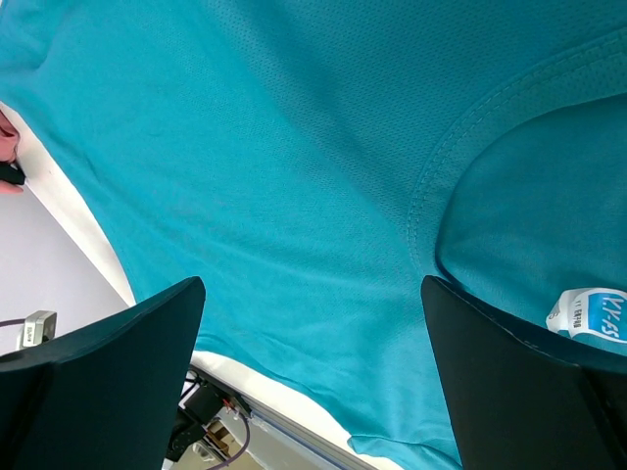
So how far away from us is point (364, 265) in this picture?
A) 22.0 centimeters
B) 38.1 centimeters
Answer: A
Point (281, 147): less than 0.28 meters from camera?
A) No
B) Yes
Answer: B
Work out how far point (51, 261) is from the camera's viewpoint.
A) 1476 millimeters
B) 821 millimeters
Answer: B
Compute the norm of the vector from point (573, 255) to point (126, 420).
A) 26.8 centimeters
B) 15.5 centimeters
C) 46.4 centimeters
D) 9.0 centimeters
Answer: B
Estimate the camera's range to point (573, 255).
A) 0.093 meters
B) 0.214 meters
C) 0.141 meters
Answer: C
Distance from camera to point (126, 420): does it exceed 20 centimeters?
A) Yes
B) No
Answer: B
